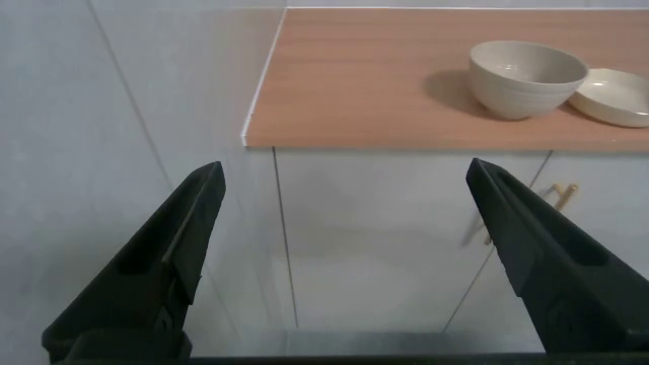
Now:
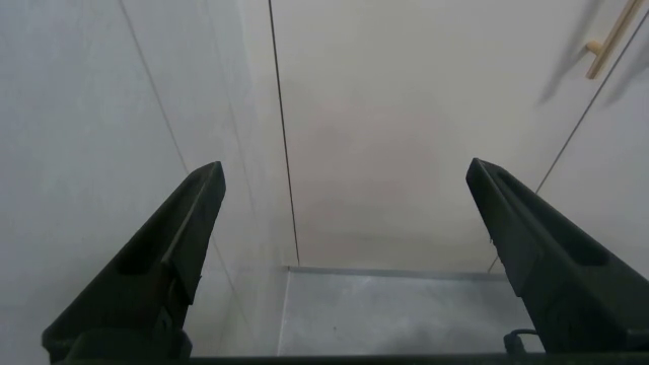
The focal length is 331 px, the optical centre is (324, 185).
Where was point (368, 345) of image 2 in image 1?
out of view
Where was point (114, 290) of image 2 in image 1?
on the gripper
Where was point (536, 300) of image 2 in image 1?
on the gripper
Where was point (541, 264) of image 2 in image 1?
on the gripper
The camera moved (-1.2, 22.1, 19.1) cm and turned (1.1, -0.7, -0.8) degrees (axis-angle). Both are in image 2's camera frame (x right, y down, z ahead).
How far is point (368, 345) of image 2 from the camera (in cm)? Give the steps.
Same point in image 1: out of view, so can't triangulate
Depth by eye ≈ 65.0 cm
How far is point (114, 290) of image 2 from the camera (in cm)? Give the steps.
Same point in image 1: it moves with the camera, so can't triangulate
Depth by eye ≈ 7.2 cm
